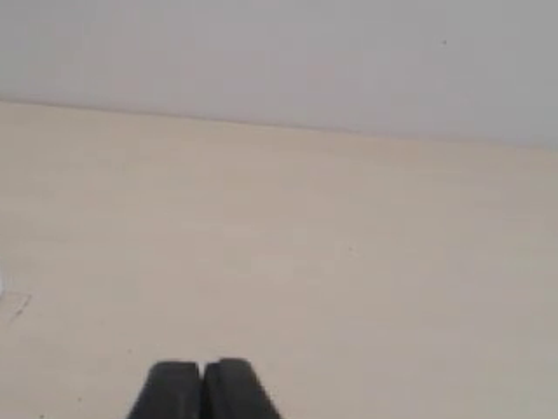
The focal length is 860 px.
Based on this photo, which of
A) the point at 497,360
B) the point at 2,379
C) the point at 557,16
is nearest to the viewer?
the point at 2,379

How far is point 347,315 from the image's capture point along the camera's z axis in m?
0.477

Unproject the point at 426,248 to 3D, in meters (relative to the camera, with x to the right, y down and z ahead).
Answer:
(0.090, 0.024, 0.544)

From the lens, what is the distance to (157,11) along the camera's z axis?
2.105ft

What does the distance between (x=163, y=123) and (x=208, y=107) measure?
0.038 m

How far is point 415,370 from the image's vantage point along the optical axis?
44.2cm

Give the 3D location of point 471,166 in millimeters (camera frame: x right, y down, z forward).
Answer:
(141, -32, 652)

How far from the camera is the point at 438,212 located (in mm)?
587

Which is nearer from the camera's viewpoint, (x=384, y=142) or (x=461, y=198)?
(x=461, y=198)

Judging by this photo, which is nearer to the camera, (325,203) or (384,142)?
(325,203)

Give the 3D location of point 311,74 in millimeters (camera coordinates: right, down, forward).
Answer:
(25, -104, 663)

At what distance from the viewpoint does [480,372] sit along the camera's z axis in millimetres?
446

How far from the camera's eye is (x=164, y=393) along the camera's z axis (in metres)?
0.104

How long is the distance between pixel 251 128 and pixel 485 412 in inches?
12.80

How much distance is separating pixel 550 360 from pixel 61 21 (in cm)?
42.1

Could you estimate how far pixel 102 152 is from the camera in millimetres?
621

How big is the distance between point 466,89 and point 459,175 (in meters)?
0.072

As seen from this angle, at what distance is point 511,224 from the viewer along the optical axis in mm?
582

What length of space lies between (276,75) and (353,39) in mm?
64

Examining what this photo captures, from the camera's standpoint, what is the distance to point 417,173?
0.633 metres

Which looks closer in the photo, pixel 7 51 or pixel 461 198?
pixel 461 198

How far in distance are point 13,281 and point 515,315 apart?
0.914 feet

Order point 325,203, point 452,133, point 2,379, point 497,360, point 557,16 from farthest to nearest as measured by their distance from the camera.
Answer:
point 452,133 > point 557,16 > point 325,203 > point 497,360 > point 2,379
